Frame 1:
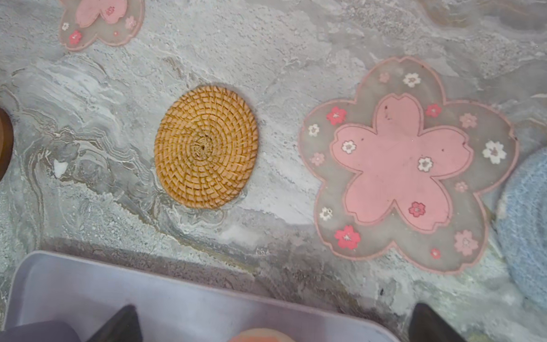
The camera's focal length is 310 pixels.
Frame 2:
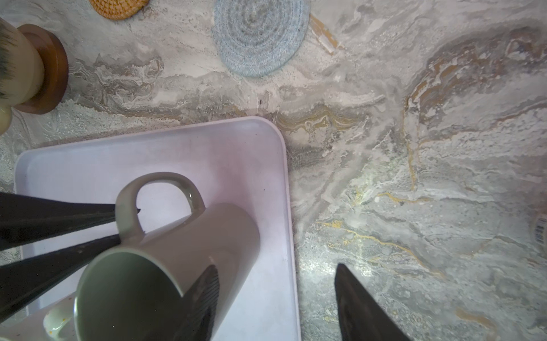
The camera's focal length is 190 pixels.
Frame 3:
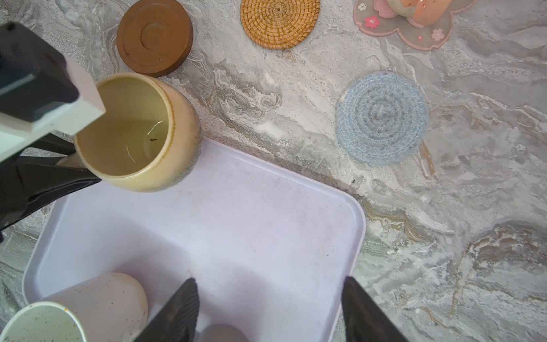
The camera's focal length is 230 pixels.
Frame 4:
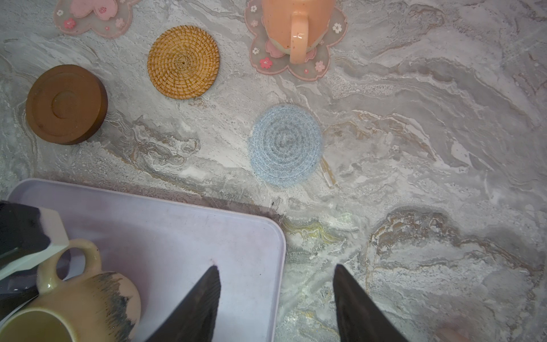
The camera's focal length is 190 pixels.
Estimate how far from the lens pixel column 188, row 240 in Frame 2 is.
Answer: 121 millimetres
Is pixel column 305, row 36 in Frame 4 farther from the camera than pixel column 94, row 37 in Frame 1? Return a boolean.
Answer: false
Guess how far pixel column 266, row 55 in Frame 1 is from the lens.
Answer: 281 millimetres
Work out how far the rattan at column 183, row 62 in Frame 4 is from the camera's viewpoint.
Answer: 285 millimetres
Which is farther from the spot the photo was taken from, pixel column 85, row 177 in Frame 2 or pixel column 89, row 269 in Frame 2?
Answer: pixel column 85, row 177 in Frame 2
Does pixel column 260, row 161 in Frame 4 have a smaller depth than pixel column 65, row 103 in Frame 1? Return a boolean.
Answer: true
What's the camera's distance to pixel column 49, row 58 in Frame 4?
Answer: 294 millimetres
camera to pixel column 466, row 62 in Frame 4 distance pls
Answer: 282 millimetres
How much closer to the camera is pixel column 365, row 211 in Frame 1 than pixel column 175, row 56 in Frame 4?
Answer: 43 millimetres
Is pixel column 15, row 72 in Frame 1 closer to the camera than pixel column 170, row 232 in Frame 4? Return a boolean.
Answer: false
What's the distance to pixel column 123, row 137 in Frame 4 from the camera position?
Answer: 279 millimetres
